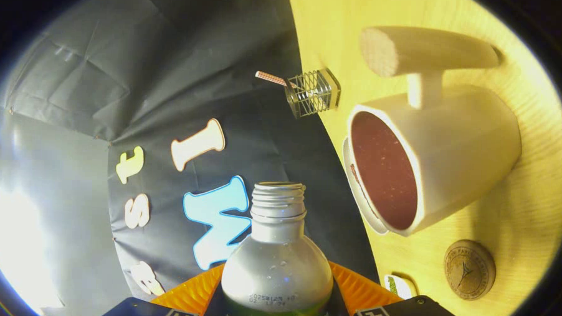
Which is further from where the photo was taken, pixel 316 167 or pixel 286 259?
pixel 316 167

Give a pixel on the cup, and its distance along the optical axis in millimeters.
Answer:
(421,162), 56 millimeters

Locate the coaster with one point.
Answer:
(469, 269)

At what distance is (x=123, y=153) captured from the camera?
977mm

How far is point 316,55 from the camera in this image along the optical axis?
417mm

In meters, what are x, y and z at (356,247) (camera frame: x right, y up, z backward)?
(0.224, -0.296, -0.516)

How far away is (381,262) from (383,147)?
1.320 feet

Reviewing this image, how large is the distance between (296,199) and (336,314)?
0.075m

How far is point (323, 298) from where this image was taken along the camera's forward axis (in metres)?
0.081

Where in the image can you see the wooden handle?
[421,50]

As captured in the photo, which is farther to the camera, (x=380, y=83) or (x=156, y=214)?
(x=156, y=214)

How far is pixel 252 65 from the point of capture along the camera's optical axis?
2.626ft

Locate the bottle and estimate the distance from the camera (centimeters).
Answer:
[276,274], 8.0 centimeters

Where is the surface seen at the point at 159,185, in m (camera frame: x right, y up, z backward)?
(-0.543, -0.126, -0.795)

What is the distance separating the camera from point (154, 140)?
0.911m

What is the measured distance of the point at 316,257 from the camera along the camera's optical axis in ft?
0.306

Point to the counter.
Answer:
(527, 212)

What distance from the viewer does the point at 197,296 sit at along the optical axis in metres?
0.076

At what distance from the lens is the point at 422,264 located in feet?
0.664

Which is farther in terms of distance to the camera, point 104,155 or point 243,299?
point 104,155

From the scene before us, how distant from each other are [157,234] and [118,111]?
2.694 feet

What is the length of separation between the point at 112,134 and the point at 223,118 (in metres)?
0.858
